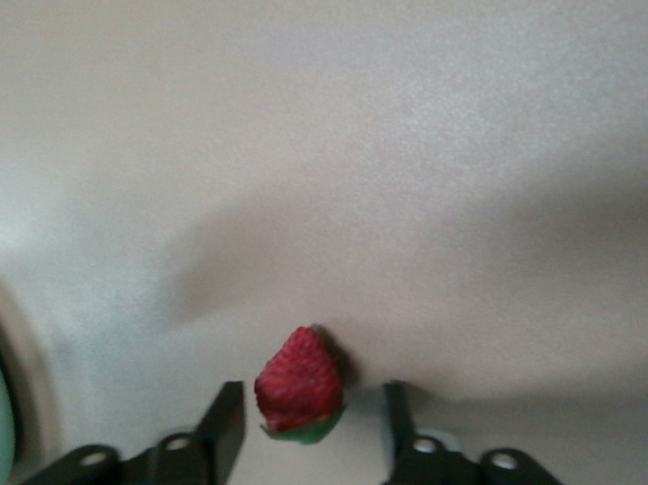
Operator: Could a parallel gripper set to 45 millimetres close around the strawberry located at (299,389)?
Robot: yes
